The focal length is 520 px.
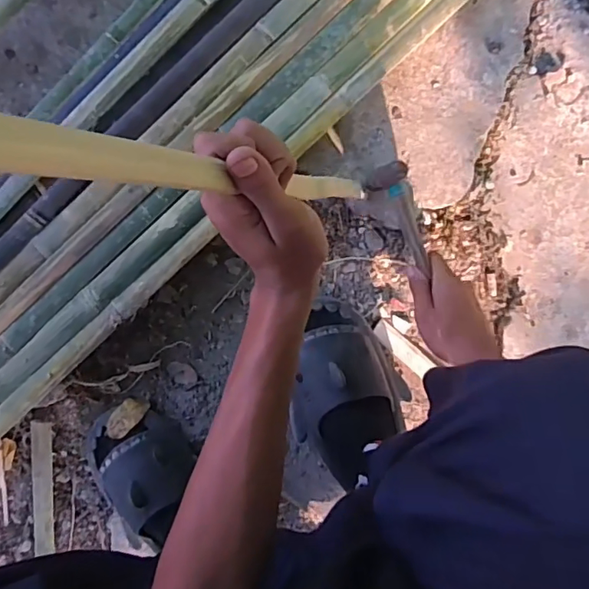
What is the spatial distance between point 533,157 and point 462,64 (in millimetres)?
149

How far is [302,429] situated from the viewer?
28.14 inches

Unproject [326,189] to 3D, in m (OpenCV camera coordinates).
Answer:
(0.025, -0.100, 0.492)

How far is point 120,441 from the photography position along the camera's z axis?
673 millimetres

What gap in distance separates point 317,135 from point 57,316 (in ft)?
1.29

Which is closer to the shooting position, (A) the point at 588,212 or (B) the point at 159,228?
(B) the point at 159,228

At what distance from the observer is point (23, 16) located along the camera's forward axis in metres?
0.64

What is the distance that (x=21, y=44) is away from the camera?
64.7 centimetres

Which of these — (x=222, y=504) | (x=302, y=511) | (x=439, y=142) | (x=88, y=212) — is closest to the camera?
(x=222, y=504)

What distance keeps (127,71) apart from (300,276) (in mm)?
403

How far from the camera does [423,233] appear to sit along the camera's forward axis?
0.69 metres

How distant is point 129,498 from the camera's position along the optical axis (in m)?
0.63

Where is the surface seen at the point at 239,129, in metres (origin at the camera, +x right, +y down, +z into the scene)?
(-0.037, -0.105, 0.321)

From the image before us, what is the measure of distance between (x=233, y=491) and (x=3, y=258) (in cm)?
43.3

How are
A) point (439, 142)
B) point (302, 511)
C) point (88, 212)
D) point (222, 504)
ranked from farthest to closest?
point (302, 511)
point (439, 142)
point (88, 212)
point (222, 504)

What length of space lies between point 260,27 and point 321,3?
7.8 cm

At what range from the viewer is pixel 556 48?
677 mm

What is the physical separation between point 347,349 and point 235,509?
33.1cm

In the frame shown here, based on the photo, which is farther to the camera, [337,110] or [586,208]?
[586,208]

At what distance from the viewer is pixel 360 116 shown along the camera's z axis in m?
0.67

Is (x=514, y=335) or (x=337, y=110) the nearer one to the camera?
(x=337, y=110)

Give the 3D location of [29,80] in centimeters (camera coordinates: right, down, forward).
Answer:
(-36.4, -29.2, 65.2)

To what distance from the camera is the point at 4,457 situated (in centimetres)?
71.9
